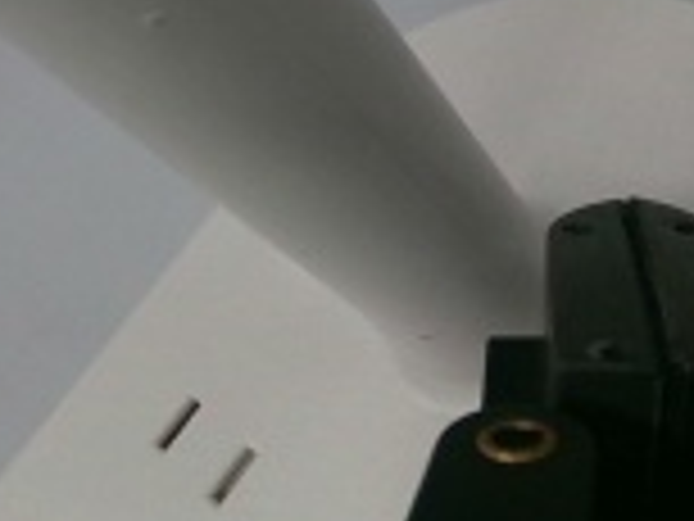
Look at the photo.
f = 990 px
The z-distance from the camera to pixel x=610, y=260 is 8.3 cm.
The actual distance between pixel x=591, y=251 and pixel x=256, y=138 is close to 3.0 cm.
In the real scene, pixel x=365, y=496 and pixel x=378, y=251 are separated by 4.0 cm, point to point.
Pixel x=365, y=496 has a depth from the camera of 12.0 cm.
